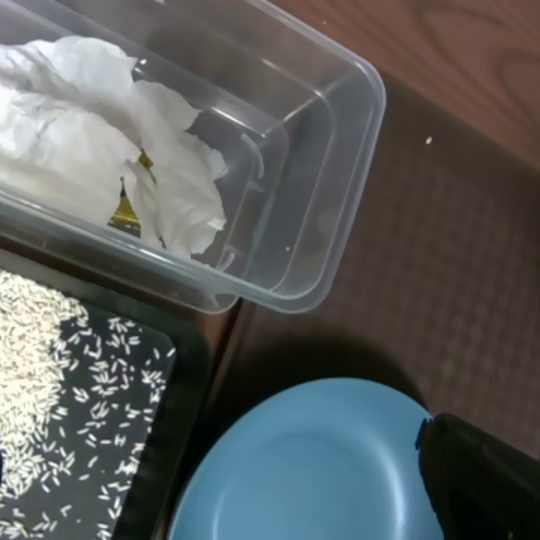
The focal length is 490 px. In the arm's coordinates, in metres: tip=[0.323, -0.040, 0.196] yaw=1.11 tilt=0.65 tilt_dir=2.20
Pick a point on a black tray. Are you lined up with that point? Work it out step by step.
Black tray: pixel (158, 374)
Going straight down, the gripper lands at: (90, 362)
Error right in the image ≈ 0.041 m
Error up in the image ≈ -0.008 m
Image right, in the arm's axes = (cos(yaw), sin(yaw)) = (cos(1.11), sin(1.11)) = (0.445, 0.896)
Image up, in the arm's axes = (-sin(yaw), cos(yaw)) = (-0.896, 0.445)
Move = error right × image right + error up × image up = 0.041 × (0.445, 0.896) + (-0.008) × (-0.896, 0.445) = (0.025, 0.033) m
Target = tip + move = (0.323, -0.040) + (0.025, 0.033) = (0.348, -0.007) m
Length of the move = √(0.025² + 0.033²) = 0.041 m
Lined up (within 0.02 m)? 0.041 ≥ 0.02, so no
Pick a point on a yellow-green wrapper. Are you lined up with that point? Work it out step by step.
Yellow-green wrapper: pixel (128, 210)
Going straight down, the gripper lands at: (90, 362)
Error right in the image ≈ 0.011 m
Error up in the image ≈ 0.080 m
Image right, in the arm's axes = (cos(yaw), sin(yaw)) = (cos(1.11), sin(1.11)) = (0.445, 0.896)
Image up, in the arm's axes = (-sin(yaw), cos(yaw)) = (-0.896, 0.445)
Move = error right × image right + error up × image up = 0.011 × (0.445, 0.896) + 0.080 × (-0.896, 0.445) = (-0.067, 0.045) m
Target = tip + move = (0.323, -0.040) + (-0.067, 0.045) = (0.256, 0.005) m
Length of the move = √((-0.067)² + 0.045²) = 0.081 m
Lined up (within 0.02 m)? 0.081 ≥ 0.02, so no
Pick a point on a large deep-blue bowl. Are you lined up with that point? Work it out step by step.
Large deep-blue bowl: pixel (324, 465)
Going straight down, the gripper lands at: (90, 362)
Error right in the image ≈ 0.152 m
Error up in the image ≈ -0.071 m
Image right, in the arm's axes = (cos(yaw), sin(yaw)) = (cos(1.11), sin(1.11)) = (0.445, 0.896)
Image up, in the arm's axes = (-sin(yaw), cos(yaw)) = (-0.896, 0.445)
Move = error right × image right + error up × image up = 0.152 × (0.445, 0.896) + (-0.071) × (-0.896, 0.445) = (0.131, 0.105) m
Target = tip + move = (0.323, -0.040) + (0.131, 0.105) = (0.454, 0.065) m
Length of the move = √(0.131² + 0.105²) = 0.168 m
Lined up (within 0.02 m)? 0.168 ≥ 0.02, so no
